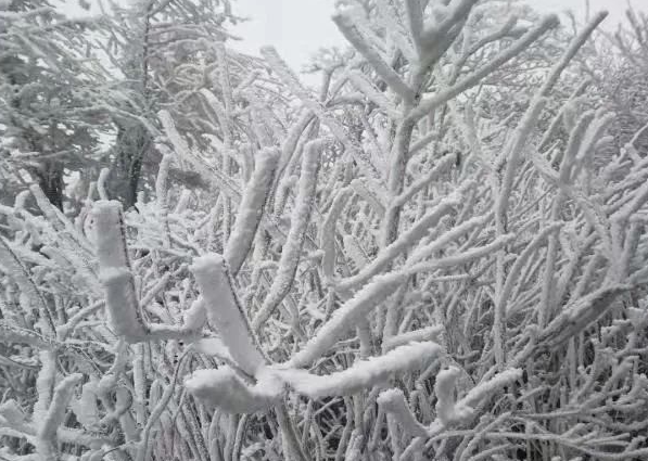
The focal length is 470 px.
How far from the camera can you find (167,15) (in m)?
6.34

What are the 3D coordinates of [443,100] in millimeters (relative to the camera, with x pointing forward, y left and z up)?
(853, -211, 232)

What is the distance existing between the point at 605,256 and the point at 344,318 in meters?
1.18

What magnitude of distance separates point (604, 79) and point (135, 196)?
19.9ft

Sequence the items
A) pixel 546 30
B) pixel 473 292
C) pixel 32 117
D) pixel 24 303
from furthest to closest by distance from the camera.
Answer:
pixel 32 117 > pixel 473 292 > pixel 24 303 > pixel 546 30

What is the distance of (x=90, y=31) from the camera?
543 cm

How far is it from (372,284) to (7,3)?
609cm

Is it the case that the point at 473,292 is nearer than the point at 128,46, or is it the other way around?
the point at 473,292

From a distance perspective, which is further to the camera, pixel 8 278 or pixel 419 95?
pixel 8 278

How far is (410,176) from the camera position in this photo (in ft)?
6.58

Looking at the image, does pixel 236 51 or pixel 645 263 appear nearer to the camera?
pixel 645 263

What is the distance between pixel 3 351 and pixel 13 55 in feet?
13.5

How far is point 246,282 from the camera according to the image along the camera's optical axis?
1.92 m

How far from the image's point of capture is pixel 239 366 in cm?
51

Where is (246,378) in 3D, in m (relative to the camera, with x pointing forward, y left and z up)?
(0.53, 0.09, -0.17)

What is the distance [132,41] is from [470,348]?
5.64 m

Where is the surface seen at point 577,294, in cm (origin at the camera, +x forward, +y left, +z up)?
(143, -75, -19)

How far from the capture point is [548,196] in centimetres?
219

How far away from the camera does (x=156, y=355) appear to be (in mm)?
1277

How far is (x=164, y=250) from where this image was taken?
1.20 metres

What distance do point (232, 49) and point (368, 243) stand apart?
4.81 metres

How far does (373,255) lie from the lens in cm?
162

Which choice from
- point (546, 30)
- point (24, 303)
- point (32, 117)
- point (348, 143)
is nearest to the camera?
point (546, 30)
